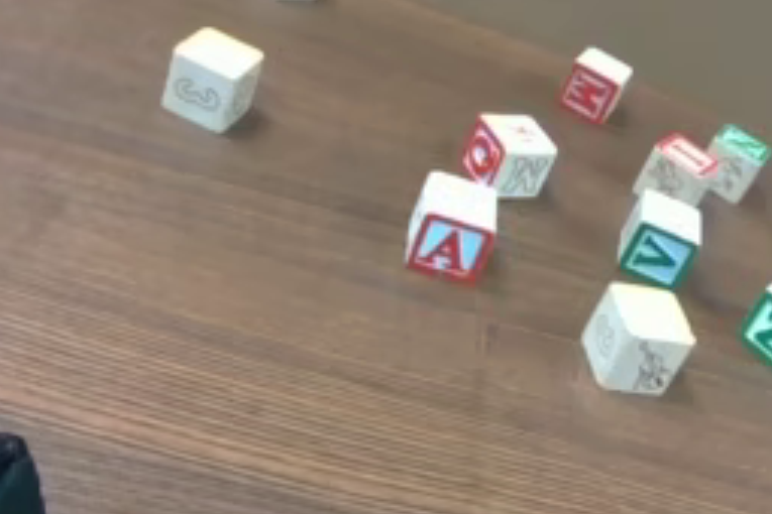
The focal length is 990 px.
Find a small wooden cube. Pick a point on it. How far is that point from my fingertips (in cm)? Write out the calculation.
Where the fingertips would meet: at (516, 486), depth ≈ 9.5 cm
Small wooden cube: at (216, 61), depth ≈ 40.8 cm
Ahead = object depth - fingertip depth = 40.8 - 9.5 = 31.3 cm
Right of the fingertips ≈ -12.8 cm
Down from the fingertips ≈ -6.6 cm
Total distance = sqrt(ahead^2 + right^2 + down^2) = sqrt(31.3^2 + (-12.8)^2 + (-6.6)^2) = 34.5 cm
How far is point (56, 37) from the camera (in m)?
0.431
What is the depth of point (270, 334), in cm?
33.4
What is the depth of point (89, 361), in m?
0.295
